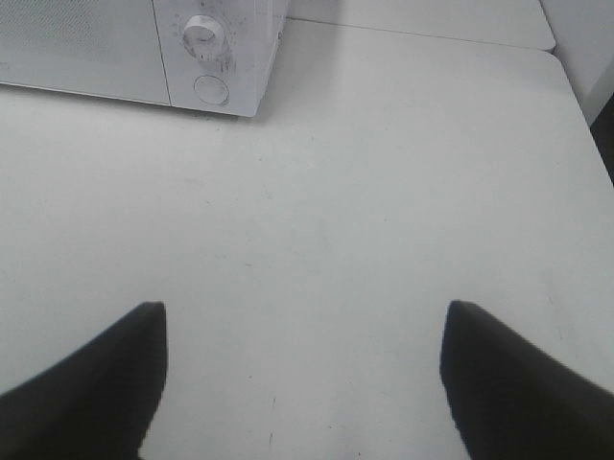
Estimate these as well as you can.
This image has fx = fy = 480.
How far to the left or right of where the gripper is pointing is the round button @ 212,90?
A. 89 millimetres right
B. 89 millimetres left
B
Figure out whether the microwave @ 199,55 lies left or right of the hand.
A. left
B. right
A
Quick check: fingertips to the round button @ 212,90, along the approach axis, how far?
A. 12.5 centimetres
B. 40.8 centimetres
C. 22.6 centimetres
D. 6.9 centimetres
B
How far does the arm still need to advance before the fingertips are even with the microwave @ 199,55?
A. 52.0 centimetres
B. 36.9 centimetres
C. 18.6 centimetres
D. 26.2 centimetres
B
